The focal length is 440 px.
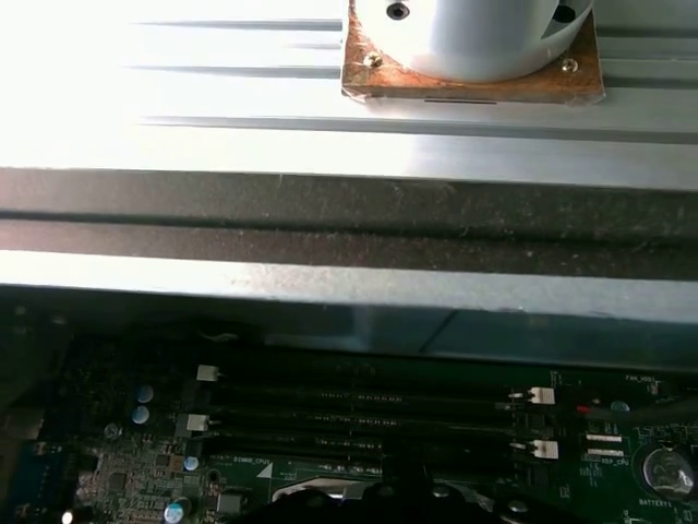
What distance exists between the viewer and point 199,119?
27.3 cm

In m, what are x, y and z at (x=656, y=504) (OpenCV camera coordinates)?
(0.127, 0.099, 0.178)

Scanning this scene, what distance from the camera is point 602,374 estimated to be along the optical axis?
188 millimetres

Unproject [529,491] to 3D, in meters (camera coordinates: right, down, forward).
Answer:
(0.076, 0.095, 0.181)

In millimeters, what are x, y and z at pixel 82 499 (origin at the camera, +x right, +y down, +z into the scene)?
(-117, 102, 188)

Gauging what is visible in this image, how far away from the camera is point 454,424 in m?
0.19

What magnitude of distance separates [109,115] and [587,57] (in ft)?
0.99

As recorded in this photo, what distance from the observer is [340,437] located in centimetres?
18.9

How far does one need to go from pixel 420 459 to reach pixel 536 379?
6.3cm

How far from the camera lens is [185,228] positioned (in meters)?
0.06

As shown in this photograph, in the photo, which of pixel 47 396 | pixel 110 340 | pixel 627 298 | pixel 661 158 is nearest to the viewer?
pixel 627 298

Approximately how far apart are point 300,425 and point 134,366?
0.08 meters

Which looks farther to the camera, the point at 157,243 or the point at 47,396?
the point at 47,396

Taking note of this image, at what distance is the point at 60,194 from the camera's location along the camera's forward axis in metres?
0.06

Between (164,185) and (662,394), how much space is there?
22.1 centimetres

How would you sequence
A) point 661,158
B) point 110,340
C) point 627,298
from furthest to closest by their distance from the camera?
1. point 661,158
2. point 110,340
3. point 627,298

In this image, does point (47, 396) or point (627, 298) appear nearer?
point (627, 298)

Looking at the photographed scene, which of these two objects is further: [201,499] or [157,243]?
[201,499]

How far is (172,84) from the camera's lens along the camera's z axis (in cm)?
28.2

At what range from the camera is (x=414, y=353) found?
192 millimetres

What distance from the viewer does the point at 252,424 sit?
0.630ft

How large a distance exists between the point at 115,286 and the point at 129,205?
12 millimetres

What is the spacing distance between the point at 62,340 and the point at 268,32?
0.23 m
